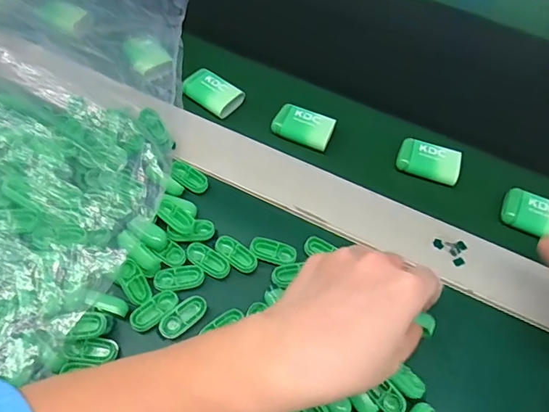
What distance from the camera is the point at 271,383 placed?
0.734 feet

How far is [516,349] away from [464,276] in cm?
5.9

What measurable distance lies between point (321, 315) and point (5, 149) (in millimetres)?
255

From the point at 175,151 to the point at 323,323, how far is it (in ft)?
0.70

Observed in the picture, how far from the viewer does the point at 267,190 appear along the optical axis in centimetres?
38.4

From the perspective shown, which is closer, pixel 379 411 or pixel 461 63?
pixel 379 411

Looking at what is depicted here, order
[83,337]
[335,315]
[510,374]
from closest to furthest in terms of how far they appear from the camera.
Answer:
1. [335,315]
2. [83,337]
3. [510,374]

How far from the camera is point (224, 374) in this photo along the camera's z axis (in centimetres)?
22.0

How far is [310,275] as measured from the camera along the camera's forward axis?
269 mm

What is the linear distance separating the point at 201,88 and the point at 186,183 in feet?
0.34

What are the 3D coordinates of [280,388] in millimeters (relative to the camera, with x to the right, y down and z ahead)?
(3, 88, 225)

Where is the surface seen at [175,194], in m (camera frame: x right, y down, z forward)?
(-0.077, -0.009, 0.363)

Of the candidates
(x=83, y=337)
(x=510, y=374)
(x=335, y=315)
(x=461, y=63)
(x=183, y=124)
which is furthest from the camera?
(x=461, y=63)

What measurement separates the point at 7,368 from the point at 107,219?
0.11 meters

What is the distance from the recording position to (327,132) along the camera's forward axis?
40.8cm

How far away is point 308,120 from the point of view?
16.30 inches

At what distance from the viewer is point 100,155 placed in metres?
0.34

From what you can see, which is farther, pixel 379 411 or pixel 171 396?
pixel 379 411

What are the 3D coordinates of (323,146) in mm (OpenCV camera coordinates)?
(42, -51, 407)

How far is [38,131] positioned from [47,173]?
42mm

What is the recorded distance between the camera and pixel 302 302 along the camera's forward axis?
9.91 inches

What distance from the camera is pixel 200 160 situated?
1.281 feet
